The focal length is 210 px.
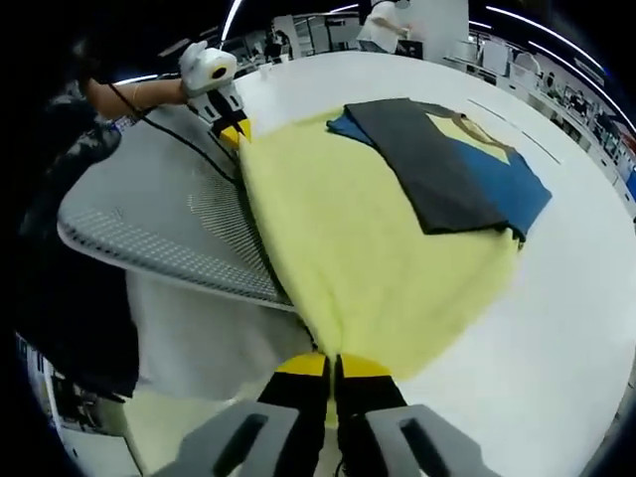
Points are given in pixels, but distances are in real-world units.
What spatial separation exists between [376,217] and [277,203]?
8.6 cm

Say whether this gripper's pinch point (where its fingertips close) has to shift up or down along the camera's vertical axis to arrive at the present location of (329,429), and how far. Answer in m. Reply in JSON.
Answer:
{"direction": "down", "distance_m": 0.046}

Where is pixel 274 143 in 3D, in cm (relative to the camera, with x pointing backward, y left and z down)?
(-25.9, 7.6, -15.8)

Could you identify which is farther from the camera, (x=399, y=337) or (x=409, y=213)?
(x=409, y=213)

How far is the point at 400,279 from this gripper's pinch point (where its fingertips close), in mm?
57

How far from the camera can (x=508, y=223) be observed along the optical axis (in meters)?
0.152

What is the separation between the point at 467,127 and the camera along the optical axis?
0.247 metres

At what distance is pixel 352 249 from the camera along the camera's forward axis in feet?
0.509

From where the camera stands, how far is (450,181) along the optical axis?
0.611 feet

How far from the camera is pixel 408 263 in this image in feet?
0.481

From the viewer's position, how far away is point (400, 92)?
0.350 m

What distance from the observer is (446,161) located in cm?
20.1

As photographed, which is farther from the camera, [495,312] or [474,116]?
[474,116]

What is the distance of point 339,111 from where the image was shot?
0.966ft

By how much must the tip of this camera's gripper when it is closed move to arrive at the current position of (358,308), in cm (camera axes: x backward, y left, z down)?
(-0.5, -0.8, -2.1)

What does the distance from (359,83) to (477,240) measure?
0.504m

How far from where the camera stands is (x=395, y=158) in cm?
21.2

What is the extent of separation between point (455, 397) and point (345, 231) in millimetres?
150

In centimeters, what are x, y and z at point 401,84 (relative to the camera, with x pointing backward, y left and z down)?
(-39.0, -19.2, -44.9)

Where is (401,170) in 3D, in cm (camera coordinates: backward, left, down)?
(-20.2, -7.8, -9.2)

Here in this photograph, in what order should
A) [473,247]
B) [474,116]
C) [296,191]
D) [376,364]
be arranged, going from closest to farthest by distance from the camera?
[376,364], [473,247], [296,191], [474,116]

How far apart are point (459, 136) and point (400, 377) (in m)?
0.319

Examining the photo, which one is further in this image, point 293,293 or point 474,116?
point 474,116

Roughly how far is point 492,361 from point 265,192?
9.25 inches

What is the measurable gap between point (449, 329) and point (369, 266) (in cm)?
7.3

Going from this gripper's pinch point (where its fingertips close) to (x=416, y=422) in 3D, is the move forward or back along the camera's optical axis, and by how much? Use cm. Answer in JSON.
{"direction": "back", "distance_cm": 8.1}

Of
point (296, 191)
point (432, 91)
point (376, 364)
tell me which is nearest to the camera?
point (376, 364)
